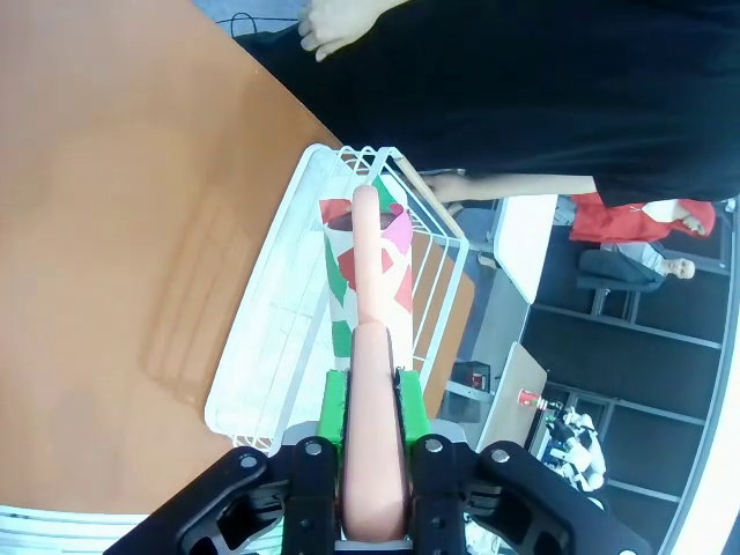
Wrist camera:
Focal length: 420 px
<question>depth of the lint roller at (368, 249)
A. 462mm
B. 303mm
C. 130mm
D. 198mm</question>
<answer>D.</answer>
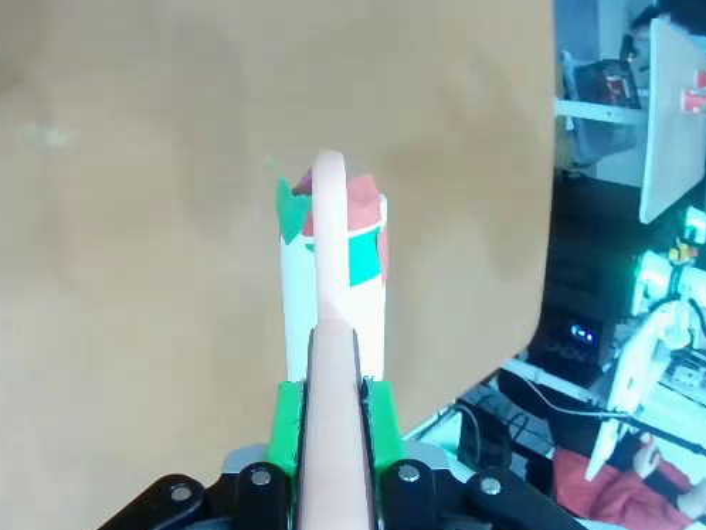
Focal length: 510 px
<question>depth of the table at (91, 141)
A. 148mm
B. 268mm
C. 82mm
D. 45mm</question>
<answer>B.</answer>
